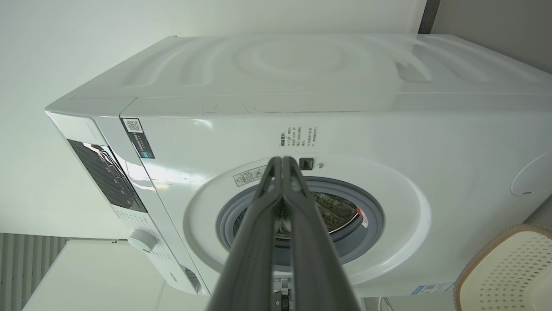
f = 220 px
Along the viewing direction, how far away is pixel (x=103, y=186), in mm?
The depth is 388 millimeters.
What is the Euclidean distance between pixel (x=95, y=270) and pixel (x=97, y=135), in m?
About 1.415 meters.
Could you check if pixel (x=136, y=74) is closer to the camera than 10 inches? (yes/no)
No.
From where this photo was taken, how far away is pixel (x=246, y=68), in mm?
Looks like 424 millimeters.
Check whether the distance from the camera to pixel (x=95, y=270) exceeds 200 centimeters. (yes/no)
No.
